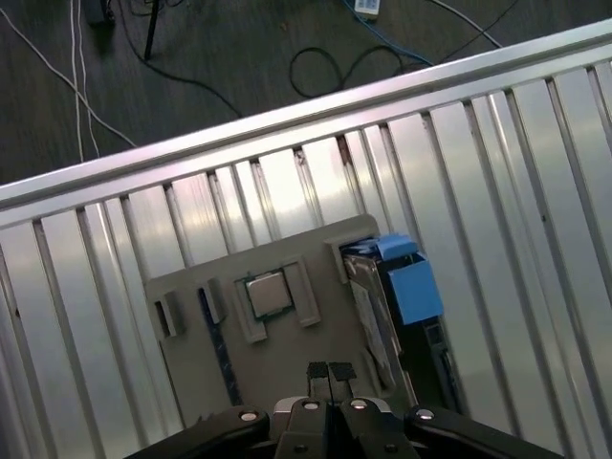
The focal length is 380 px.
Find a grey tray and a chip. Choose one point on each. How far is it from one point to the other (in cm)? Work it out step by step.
Grey tray: at (192, 359), depth ≈ 32.5 cm
Chip: at (269, 295), depth ≈ 31.7 cm
Difference across the image ≈ 8.7 cm
Depth difference = 32.5 - 31.7 = 0.8 cm
Total distance = sqrt(difference across the image^2 + depth difference^2) = sqrt(8.7^2 + 0.8^2) = 8.7 cm
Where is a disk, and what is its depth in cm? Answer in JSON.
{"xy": [382, 306], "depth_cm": 19.0}
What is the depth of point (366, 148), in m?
0.34
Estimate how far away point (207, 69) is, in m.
1.18
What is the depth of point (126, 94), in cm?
118.1
